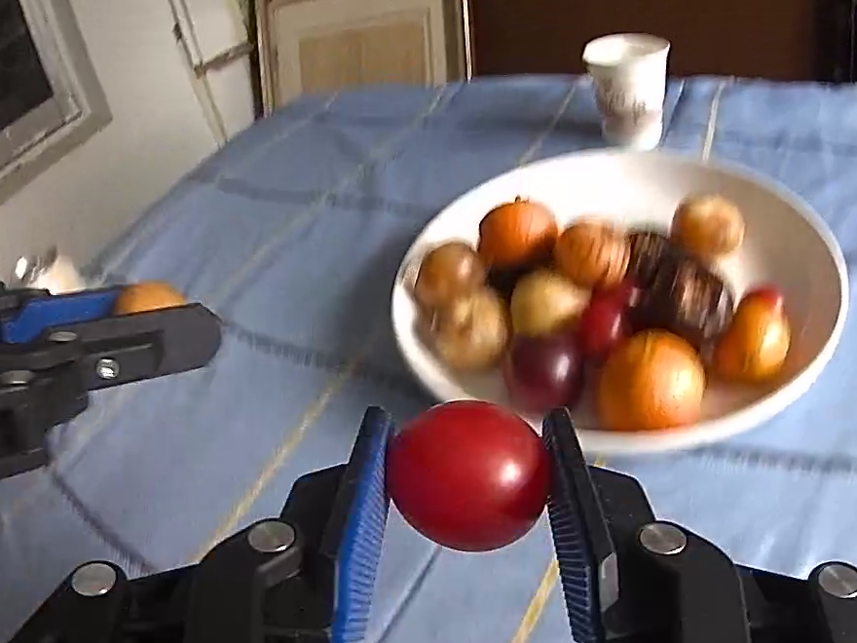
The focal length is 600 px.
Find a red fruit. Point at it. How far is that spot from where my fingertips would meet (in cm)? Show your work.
Where the fingertips would meet: at (474, 440), depth ~ 12.9 cm
Red fruit: at (467, 472), depth ~ 10.5 cm
Ahead = object depth - fingertip depth = 10.5 - 12.9 = -2.4 cm
Right of the fingertips ~ -0.1 cm
Down from the fingertips ~ -0.1 cm
Straight-line distance = sqrt(ahead**2 + right**2 + down**2) = sqrt((-2.4)**2 + (-0.1)**2 + (-0.1)**2) = 2.4 cm
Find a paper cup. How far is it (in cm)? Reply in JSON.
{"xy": [624, 64], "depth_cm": 45.7}
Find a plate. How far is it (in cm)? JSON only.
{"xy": [624, 187], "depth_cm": 41.7}
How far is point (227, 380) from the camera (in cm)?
36.1
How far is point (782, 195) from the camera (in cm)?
34.5
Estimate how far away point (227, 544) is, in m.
0.08
